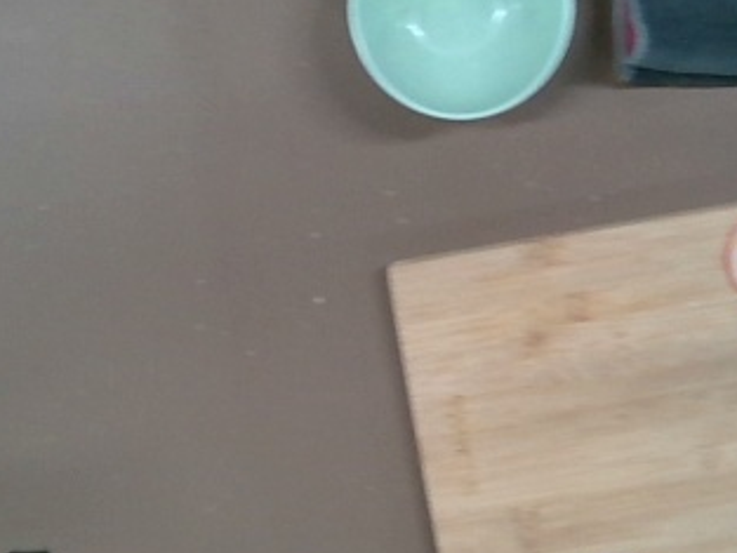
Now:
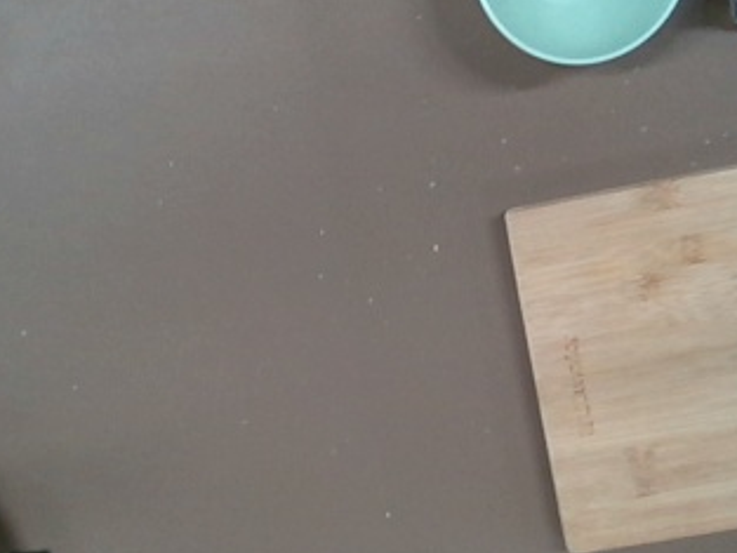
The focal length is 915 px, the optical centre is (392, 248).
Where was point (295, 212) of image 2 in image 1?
[173, 261]
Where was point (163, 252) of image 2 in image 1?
[34, 299]
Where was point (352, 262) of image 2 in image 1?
[231, 313]
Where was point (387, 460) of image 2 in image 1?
[266, 517]
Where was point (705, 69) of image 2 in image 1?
[592, 126]
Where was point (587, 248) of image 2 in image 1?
[471, 304]
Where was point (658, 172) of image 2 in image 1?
[544, 228]
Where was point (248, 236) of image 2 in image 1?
[124, 284]
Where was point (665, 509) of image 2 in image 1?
out of view
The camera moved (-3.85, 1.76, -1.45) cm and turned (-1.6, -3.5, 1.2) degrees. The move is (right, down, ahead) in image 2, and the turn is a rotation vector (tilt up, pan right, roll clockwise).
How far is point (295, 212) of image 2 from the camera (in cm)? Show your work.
Same point in image 1: (173, 261)
Lens distortion: small
Corrected for the turn = (173, 261) rotated by (1.6, 3.5, -1.2) degrees = (231, 239)
Shift in x = 231 − 295 = -64 px
Pixels from centre = 231 − 392 = -161 px
Depth = (focal length × move right − pixels from centre × move ahead) ÷ shift = (915 × (-3.85) − (-161) × (-1.45)) ÷ (-64) = (-3522.75 − 233.45) ÷ (-64) = -3756.2 ÷ (-64) = 58.7 cm
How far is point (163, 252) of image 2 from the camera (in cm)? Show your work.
Same point in image 1: (34, 299)
Lens distortion: small
Corrected for the turn = (34, 299) rotated by (1.6, 3.5, -1.2) degrees = (98, 279)
Shift in x = 98 − 163 = -65 px
Pixels from centre = 98 − 392 = -294 px
Depth = (focal length × move right − pixels from centre × move ahead) ÷ shift = (915 × (-3.85) − (-294) × (-1.45)) ÷ (-65) = (-3522.75 − 426.3) ÷ (-65) = -3949.05 ÷ (-65) = 60.8 cm
